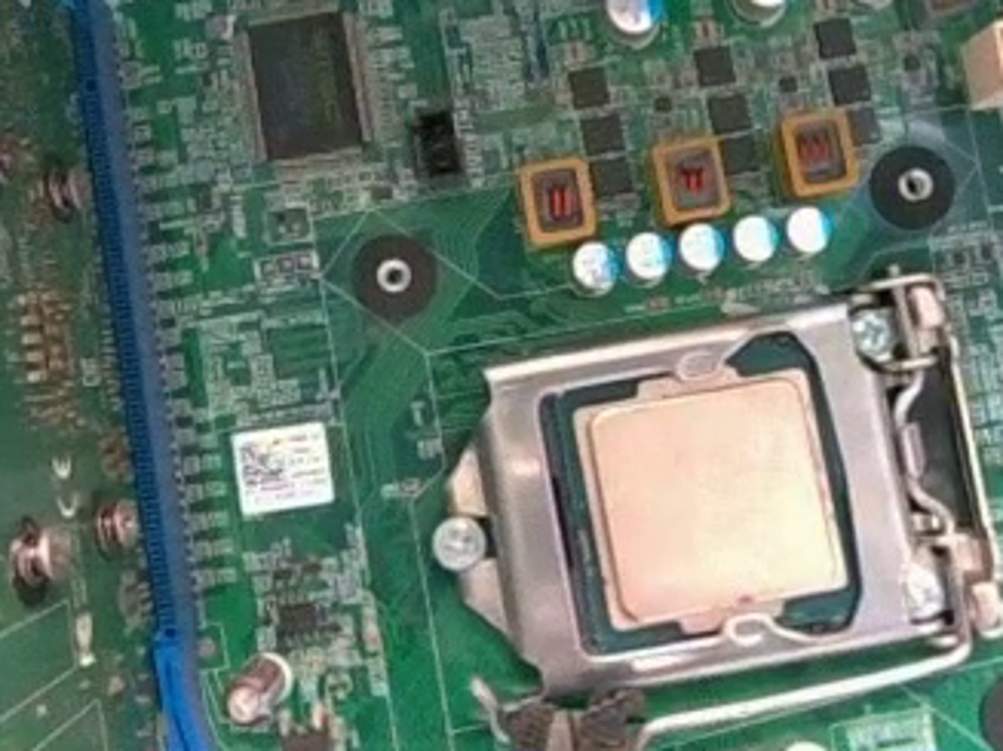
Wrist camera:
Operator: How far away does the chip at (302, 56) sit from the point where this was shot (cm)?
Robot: Approximately 17.3 centimetres
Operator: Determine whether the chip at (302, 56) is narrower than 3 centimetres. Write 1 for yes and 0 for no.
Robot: 1
